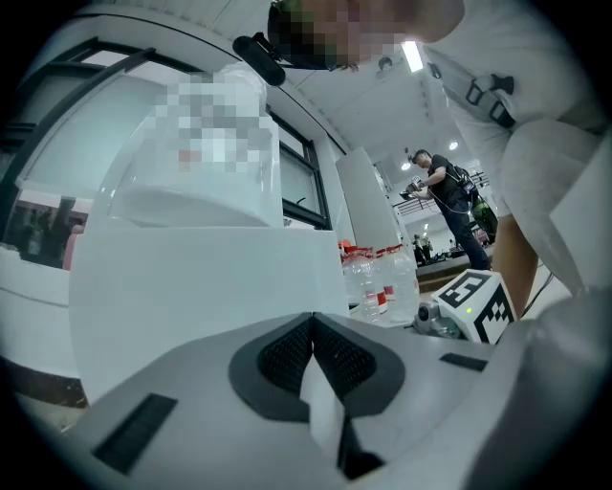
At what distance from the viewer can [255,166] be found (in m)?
0.312

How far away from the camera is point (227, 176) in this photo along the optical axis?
0.248 m

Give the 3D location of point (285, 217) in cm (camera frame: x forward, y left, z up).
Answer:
(135.0, 21.7, 23.4)

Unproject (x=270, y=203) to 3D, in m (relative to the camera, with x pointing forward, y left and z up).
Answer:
(0.293, 0.080, 0.082)

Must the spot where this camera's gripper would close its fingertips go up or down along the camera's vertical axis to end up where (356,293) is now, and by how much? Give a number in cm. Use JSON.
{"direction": "down", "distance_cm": 20.5}

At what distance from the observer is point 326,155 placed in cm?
189.6

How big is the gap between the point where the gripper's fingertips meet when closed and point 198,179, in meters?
0.271

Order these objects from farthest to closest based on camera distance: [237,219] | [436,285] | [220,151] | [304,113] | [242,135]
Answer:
[304,113]
[436,285]
[242,135]
[220,151]
[237,219]

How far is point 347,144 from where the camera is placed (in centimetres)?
249.1

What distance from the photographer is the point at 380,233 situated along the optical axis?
1.297m

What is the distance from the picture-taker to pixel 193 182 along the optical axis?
195mm

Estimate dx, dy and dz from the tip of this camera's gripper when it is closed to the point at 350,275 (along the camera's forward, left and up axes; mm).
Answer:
(604, -208, -115)

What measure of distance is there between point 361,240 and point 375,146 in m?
2.447

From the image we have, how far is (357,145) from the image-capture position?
8.333 feet

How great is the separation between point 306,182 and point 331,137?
1237 mm

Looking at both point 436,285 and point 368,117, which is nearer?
point 436,285

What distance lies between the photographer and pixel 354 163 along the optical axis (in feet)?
5.186

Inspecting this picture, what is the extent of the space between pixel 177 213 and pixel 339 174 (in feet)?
6.056

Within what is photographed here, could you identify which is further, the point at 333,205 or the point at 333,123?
the point at 333,123

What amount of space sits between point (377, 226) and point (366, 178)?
1.845 ft

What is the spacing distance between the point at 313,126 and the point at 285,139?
56.8 centimetres

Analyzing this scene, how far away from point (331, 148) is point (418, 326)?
2314mm

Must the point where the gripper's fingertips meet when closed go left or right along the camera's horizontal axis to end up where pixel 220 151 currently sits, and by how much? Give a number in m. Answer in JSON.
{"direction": "left", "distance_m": 0.193}

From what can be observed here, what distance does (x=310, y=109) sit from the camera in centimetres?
170.9

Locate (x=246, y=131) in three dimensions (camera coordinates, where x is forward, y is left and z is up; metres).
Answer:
(0.309, 0.164, 0.293)

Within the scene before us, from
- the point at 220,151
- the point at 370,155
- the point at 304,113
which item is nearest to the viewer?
the point at 220,151

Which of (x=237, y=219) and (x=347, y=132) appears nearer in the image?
(x=237, y=219)
